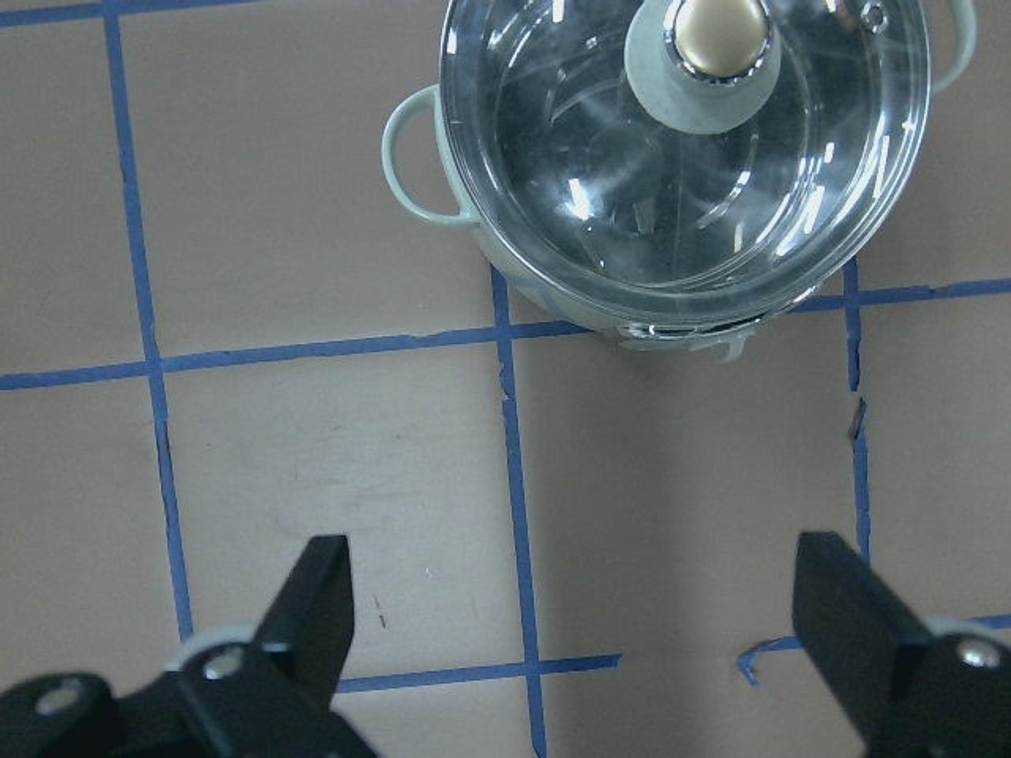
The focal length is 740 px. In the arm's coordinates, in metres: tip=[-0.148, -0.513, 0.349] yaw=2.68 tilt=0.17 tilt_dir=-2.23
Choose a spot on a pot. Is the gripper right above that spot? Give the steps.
Pot: pixel (668, 166)
Going straight down, the gripper lands at: (531, 411)
Gap right in the picture ≈ 0.084 m
Gap up in the picture ≈ 0.154 m
Picture right, in the arm's axes = (cos(yaw), sin(yaw)) = (cos(2.68), sin(2.68)) = (-0.895, 0.445)
Picture up, in the arm's axes = (-sin(yaw), cos(yaw)) = (-0.445, -0.895)
Move = gap right × picture right + gap up × picture up = 0.084 × (-0.895, 0.445) + 0.154 × (-0.445, -0.895) = (-0.144, -0.100) m
New position = tip + move = (-0.148, -0.513) + (-0.144, -0.100) = (-0.292, -0.613) m
Length of the move = √((-0.144)² + (-0.100)²) = 0.175 m
Lined up (within 0.02 m)? 0.175 ≥ 0.02, so no
